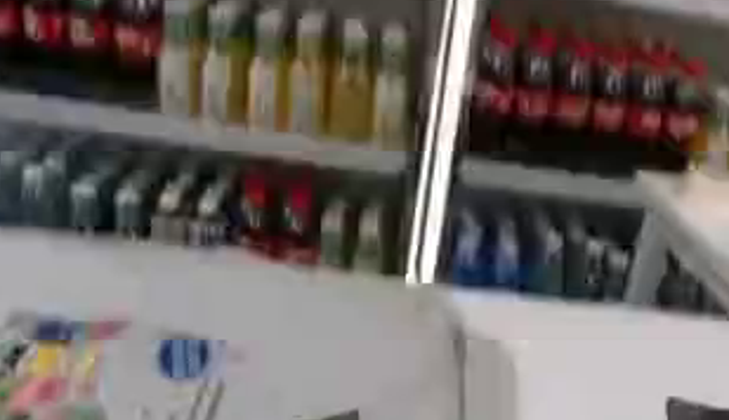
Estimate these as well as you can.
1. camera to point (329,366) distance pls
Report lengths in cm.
Point (329,366) has a depth from the camera of 53 centimetres.
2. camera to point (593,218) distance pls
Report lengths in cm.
Point (593,218) has a depth from the camera of 161 centimetres.
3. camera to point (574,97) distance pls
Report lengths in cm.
Point (574,97) has a depth from the camera of 139 centimetres.
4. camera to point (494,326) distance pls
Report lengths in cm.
Point (494,326) has a depth from the camera of 62 centimetres.
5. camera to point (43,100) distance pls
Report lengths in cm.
Point (43,100) has a depth from the camera of 140 centimetres.
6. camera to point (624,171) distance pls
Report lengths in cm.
Point (624,171) has a depth from the camera of 142 centimetres.
